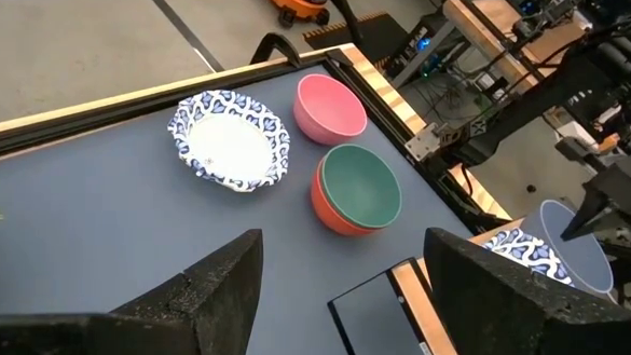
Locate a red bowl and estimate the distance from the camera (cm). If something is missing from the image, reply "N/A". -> (328,210), 54 cm
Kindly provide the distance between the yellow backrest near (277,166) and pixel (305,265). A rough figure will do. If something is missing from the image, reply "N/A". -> N/A
